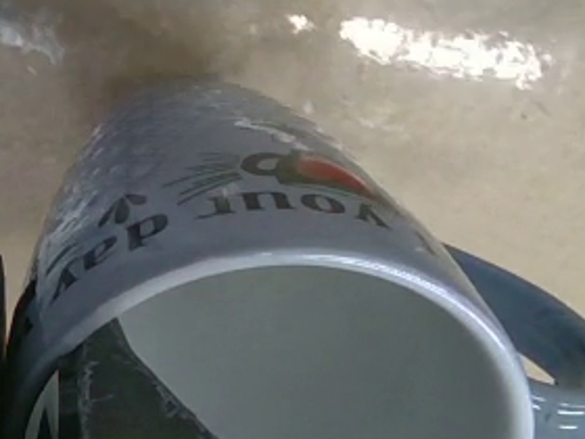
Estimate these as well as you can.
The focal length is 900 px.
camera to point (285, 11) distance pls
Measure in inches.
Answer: 7.9 in
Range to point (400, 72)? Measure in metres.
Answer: 0.216 m
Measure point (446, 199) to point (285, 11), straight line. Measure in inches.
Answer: 2.7 in
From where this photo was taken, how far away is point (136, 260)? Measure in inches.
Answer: 4.2 in
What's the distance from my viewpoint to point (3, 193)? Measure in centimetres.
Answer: 20.8 cm
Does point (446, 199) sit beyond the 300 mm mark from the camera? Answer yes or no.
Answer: no
